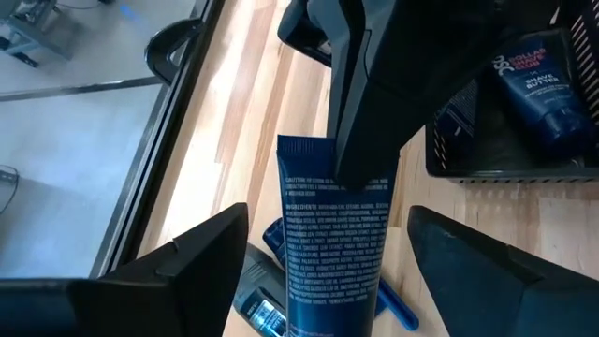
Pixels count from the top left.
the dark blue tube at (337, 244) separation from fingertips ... 0.4in.
